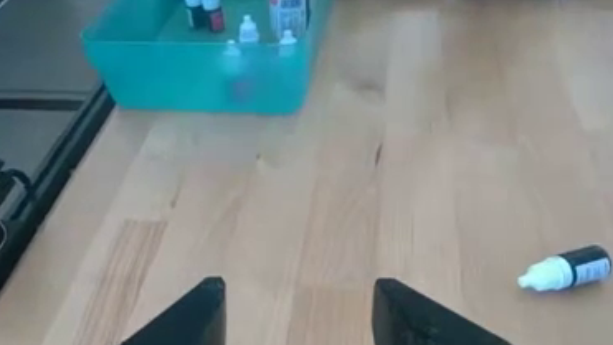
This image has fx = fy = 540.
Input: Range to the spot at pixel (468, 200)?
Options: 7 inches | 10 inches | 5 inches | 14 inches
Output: 14 inches
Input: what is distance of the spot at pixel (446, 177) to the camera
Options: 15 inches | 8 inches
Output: 15 inches
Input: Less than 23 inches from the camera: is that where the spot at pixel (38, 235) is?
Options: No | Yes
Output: Yes
